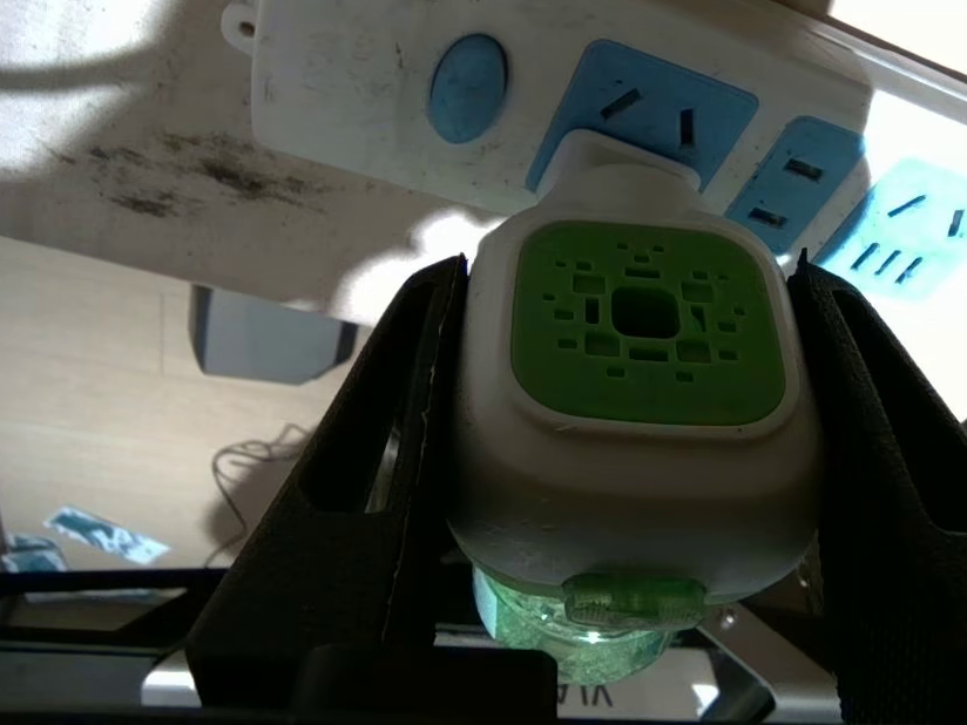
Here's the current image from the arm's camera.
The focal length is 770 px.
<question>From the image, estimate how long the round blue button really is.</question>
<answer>It comes to about 21 millimetres.</answer>
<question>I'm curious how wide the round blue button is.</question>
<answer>I'd say 14 millimetres.</answer>
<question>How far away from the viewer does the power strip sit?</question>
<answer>Around 130 millimetres.</answer>
